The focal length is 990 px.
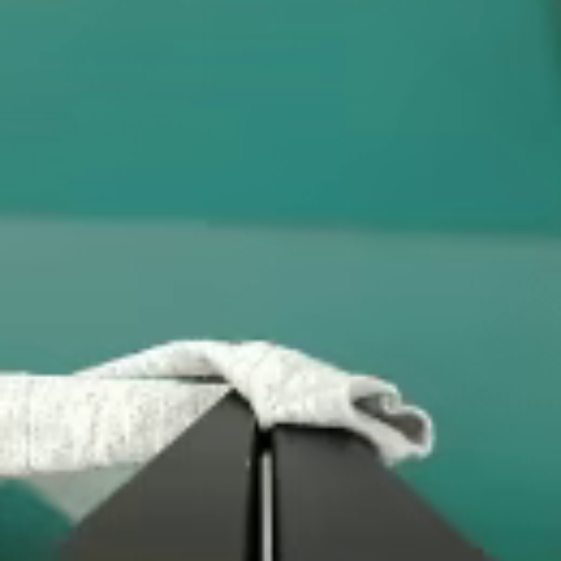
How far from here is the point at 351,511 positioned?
0.117m

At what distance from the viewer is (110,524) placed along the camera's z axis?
11.3 cm

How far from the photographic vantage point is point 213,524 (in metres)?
0.115

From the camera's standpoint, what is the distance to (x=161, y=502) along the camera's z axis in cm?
12.0

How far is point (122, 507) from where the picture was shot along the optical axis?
11.5 centimetres

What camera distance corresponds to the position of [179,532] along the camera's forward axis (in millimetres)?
111

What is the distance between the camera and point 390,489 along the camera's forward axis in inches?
4.75
